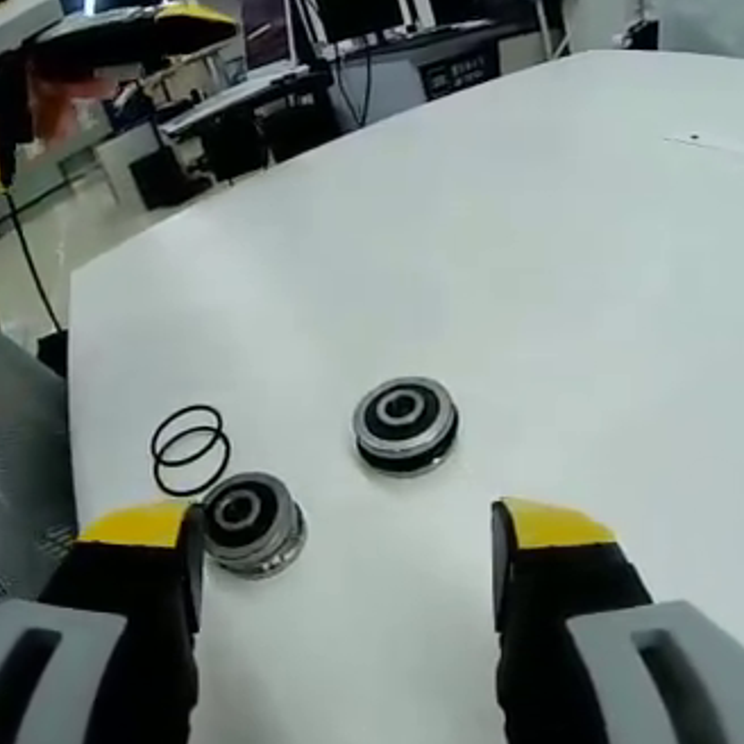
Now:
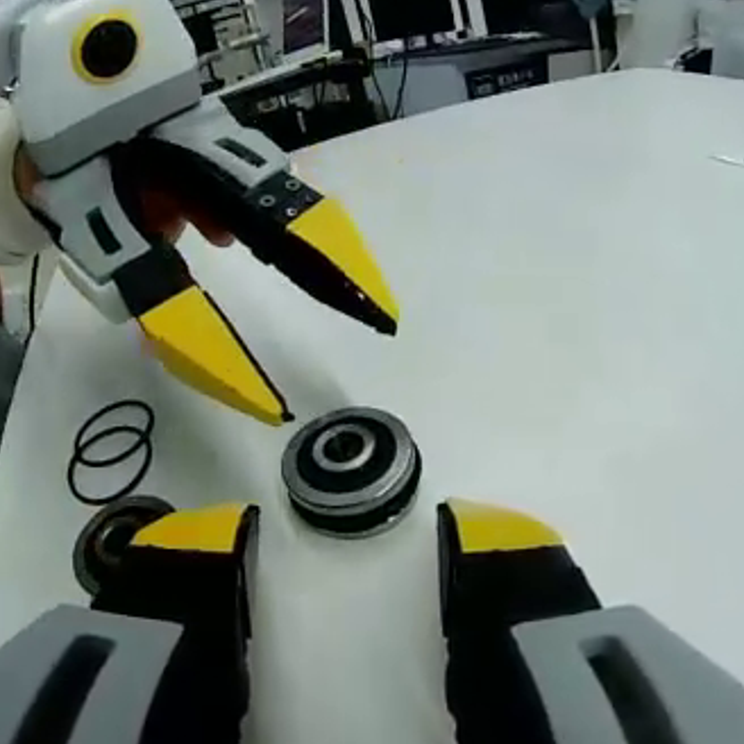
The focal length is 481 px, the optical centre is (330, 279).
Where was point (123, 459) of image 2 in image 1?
[202, 455]
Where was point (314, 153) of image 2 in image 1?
[302, 163]
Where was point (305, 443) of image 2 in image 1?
[370, 405]
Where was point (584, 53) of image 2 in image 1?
[533, 35]
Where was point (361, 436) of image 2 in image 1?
[413, 398]
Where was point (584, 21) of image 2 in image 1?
[530, 4]
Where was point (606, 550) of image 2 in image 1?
[604, 455]
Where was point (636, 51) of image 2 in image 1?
[583, 28]
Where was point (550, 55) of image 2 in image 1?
[500, 41]
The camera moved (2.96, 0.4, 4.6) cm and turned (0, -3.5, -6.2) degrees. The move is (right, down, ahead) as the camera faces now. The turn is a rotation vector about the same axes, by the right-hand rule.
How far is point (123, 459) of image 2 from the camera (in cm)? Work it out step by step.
In image 1: (202, 455)
Lens distortion: too large to triangulate
Depth ~ 18.2 cm
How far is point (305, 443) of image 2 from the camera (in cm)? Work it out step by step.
In image 1: (370, 405)
Lens distortion: small
Corrected for the turn = (370, 405) rotated by (0, 3.5, 6.2) degrees = (386, 411)
Parallax in x = 386 - 305 = 81 px
Pixels from centre = 386 - 330 = 56 px
Depth = (focal length * move right - pixels from centre * move ahead) / parallax = (481 * 2.96 - 56 * 4.6) / 81 = (1423.76 - 257.6) / 81 = 1166.16 / 81 = 14.4 cm
